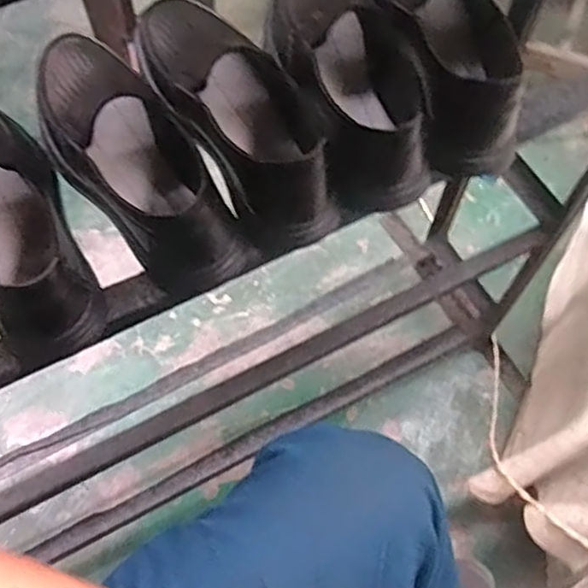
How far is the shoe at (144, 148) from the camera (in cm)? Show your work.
Edges: (46, 46), (228, 279)
Physical span across the view ≈ 23.7 cm
Apparent span = √((228 - 46)² + (279 - 46)²) = 296 px
Focal length ≈ 670 px
Distance from the camera = focal length × physical span / apparent span = 670 × 23.7 / 296 = 53.6 cm
